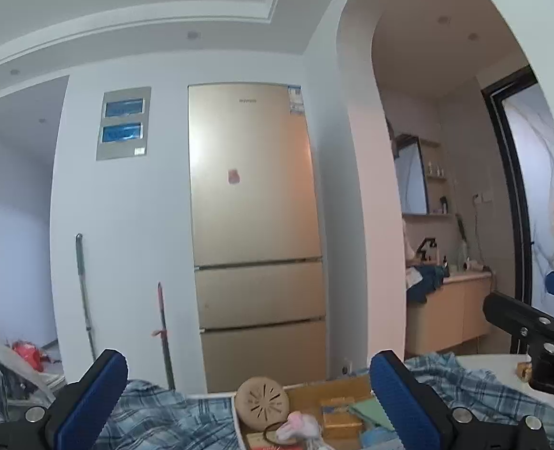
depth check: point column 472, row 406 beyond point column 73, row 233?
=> No
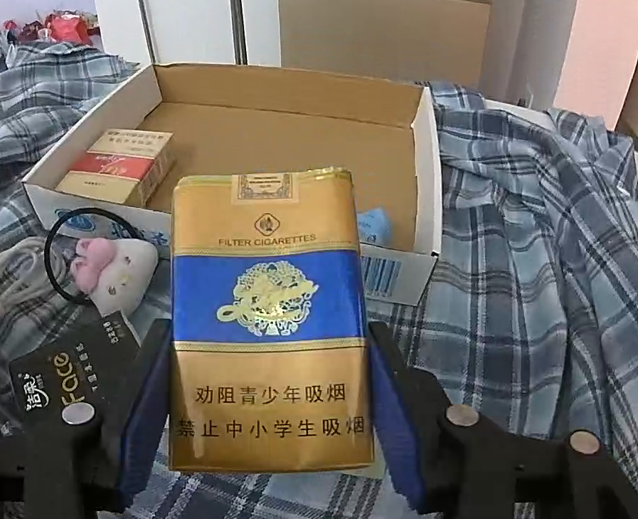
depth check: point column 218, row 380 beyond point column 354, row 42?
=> No
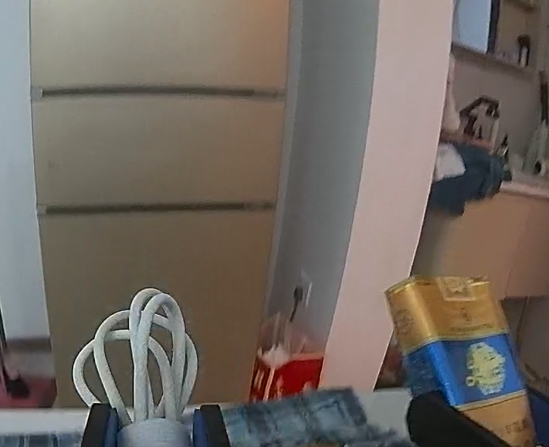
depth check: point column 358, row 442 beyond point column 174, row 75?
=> No
